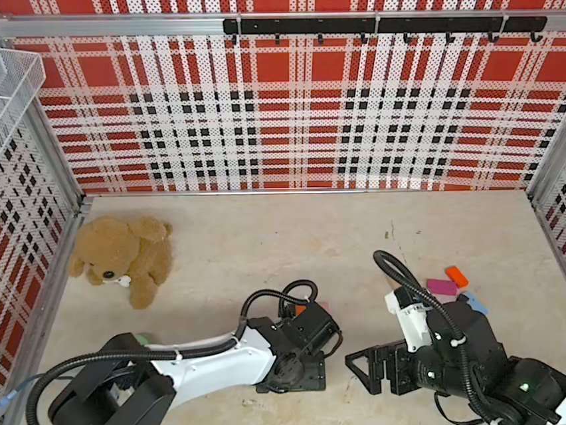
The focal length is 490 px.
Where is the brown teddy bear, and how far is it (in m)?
(135, 255), 0.957 m
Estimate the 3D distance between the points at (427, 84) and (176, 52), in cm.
52.9
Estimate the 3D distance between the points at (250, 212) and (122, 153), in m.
0.342
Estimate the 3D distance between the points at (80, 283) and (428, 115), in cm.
86.6
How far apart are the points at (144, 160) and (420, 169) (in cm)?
69.7
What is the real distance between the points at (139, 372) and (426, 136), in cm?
90.5
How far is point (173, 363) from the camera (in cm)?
50.9
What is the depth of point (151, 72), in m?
1.011
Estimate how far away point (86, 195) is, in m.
1.268
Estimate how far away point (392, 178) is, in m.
1.274
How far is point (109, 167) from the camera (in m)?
1.207
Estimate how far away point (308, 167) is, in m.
1.251
